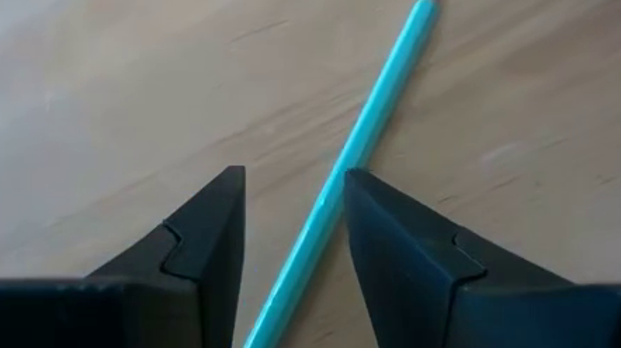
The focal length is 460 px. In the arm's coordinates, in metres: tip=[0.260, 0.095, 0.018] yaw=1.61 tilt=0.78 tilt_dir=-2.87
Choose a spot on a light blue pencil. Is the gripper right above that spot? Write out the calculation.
Light blue pencil: at (356, 153)
Spot straight below the gripper: (314, 211)
Error right in the image ≈ 0.014 m
Error up in the image ≈ 0.015 m
Image right, in the arm's axes = (cos(yaw), sin(yaw)) = (cos(1.61), sin(1.61)) = (-0.039, 0.999)
Image up, in the arm's axes = (-sin(yaw), cos(yaw)) = (-0.999, -0.039)
Move = error right × image right + error up × image up = 0.014 × (-0.039, 0.999) + 0.015 × (-0.999, -0.039) = (-0.016, 0.013) m
New position = tip + move = (0.260, 0.095) + (-0.016, 0.013) = (0.244, 0.108) m
Length of the move = √((-0.016)² + 0.013²) = 0.021 m
Lined up (within 0.02 m)? 0.021 ≥ 0.02, so no
